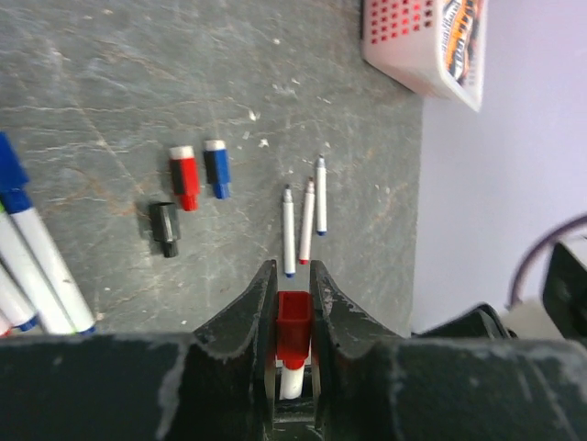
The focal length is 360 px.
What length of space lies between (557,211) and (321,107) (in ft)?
1.70

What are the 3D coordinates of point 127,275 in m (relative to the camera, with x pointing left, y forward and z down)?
(0.100, 0.206, 0.032)

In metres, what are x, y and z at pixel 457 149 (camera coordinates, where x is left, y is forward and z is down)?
(-0.316, 0.713, -0.141)

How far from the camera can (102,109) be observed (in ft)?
0.62

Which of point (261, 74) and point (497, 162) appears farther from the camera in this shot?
point (497, 162)

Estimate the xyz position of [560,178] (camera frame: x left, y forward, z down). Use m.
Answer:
(-0.463, 0.626, -0.073)

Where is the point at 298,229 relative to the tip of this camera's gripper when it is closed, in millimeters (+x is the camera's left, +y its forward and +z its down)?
(-2, 208, -10)

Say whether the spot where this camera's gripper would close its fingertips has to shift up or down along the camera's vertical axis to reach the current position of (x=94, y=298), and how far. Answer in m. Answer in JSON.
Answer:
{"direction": "down", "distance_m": 0.023}

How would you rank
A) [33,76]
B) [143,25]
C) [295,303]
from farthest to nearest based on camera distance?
[143,25] > [33,76] > [295,303]

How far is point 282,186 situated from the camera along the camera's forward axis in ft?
1.08

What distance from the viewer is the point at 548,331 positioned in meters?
0.16

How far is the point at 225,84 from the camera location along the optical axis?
0.26 meters

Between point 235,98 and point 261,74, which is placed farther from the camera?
point 261,74

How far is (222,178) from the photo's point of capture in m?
0.25

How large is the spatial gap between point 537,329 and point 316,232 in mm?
242

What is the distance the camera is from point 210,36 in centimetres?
24.6

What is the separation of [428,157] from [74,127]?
0.69m

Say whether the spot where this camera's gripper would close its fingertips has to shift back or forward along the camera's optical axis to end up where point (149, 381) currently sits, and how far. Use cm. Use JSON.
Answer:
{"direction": "back", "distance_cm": 11.8}

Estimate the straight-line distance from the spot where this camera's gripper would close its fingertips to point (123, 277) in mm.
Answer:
114

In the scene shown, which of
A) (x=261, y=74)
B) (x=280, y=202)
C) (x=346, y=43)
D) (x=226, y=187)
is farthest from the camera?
(x=346, y=43)

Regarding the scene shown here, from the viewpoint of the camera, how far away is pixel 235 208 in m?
0.28

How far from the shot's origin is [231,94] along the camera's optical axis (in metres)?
0.27

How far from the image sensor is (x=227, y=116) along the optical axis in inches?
10.43

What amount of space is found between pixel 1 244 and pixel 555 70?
78.8cm

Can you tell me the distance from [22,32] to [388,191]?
19.39 inches

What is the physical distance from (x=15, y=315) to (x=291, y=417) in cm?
12.7

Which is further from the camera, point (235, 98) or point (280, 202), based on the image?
point (280, 202)
